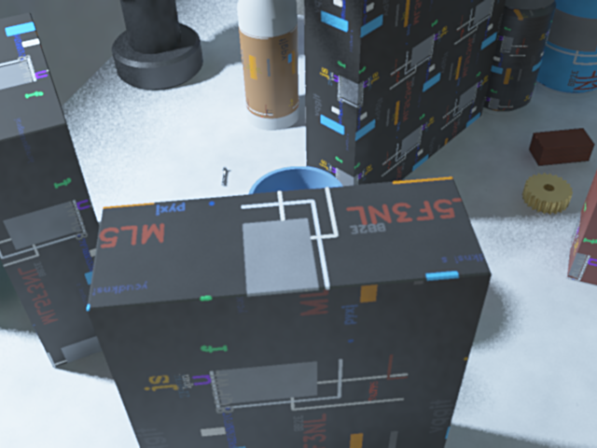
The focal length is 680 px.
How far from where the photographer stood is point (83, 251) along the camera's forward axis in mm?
440

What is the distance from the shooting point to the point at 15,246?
415mm

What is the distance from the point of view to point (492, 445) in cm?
45.4

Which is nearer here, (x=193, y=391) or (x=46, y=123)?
(x=193, y=391)

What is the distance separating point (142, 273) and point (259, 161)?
0.40 metres

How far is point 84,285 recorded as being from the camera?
46.0 centimetres

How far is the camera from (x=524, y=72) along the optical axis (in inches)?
26.70

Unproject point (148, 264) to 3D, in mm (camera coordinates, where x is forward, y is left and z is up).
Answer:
(282, 62, -17)

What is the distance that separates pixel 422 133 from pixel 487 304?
17.5 centimetres

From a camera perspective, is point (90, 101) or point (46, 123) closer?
point (46, 123)

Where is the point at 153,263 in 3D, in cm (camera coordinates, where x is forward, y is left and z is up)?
(28.3, 6.0, -1.7)

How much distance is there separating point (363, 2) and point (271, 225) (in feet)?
0.75

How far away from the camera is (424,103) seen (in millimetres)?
601

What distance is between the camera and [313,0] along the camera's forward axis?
1.607 ft

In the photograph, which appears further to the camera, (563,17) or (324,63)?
(563,17)

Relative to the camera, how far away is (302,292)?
27.2cm

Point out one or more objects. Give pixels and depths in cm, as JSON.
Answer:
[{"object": "block", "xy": [561, 147], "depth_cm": 64.0}, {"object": "box", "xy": [23, 175], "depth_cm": 38.5}]

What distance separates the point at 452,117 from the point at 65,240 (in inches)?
15.45
